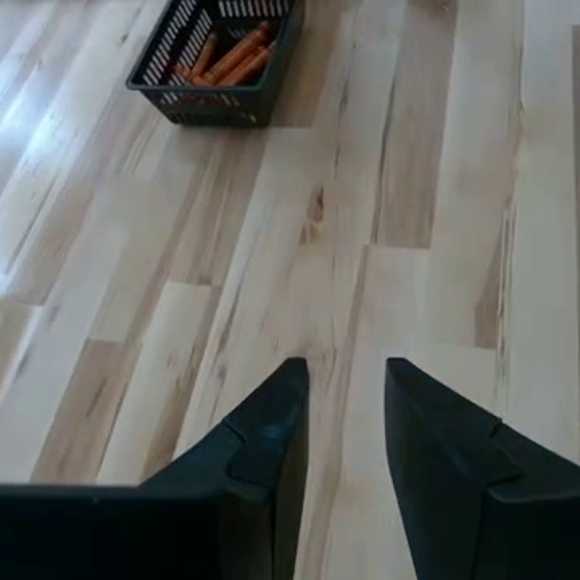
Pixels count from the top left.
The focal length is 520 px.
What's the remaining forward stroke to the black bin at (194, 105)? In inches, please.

Roughly 12.9 inches ahead of the tips.

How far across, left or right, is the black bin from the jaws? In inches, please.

3.7 inches to the left to line up with the black bin.

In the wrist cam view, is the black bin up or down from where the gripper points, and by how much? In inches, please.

2.2 inches up.

